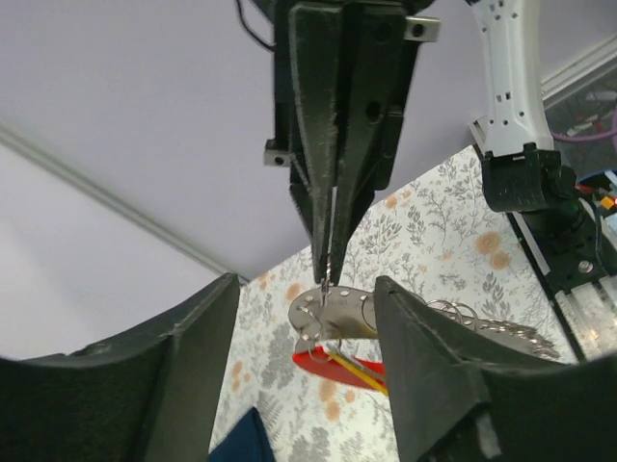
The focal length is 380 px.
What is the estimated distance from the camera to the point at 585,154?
533 millimetres

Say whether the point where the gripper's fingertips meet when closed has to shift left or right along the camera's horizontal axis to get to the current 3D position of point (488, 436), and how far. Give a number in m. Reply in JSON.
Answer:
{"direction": "right", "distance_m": 0.032}

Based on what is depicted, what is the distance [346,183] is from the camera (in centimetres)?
16.9

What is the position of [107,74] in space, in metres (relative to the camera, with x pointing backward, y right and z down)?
(-0.699, -0.383, -0.305)

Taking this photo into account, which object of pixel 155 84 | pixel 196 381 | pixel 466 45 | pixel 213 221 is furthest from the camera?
pixel 213 221

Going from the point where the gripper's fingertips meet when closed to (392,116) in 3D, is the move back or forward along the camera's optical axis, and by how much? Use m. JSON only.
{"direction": "forward", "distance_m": 0.047}

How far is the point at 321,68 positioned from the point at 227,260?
941mm

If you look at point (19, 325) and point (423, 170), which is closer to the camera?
point (19, 325)

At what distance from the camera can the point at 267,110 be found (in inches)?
29.27

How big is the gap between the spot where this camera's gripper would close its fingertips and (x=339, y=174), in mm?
53

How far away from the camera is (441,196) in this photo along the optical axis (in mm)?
697

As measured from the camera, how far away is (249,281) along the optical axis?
109.7cm

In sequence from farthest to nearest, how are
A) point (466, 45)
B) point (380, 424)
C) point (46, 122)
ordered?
point (46, 122)
point (466, 45)
point (380, 424)

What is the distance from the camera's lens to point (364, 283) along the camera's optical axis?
0.717m

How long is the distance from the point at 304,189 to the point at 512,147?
0.322m

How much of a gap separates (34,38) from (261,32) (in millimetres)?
404

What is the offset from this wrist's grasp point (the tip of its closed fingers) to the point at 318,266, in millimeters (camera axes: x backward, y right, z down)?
(-19, 7, -5)

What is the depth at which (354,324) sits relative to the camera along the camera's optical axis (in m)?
0.181

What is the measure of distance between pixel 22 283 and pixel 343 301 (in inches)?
29.92

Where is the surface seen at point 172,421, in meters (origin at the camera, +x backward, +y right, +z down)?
(-0.080, -0.030, 0.040)

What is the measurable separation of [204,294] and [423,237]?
1.968 feet

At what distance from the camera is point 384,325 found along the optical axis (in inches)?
5.03

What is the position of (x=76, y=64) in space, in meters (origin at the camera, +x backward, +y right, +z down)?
(-0.687, -0.435, -0.318)

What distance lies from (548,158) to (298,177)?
339 mm

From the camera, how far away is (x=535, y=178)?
408mm

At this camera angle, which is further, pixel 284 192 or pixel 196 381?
pixel 284 192
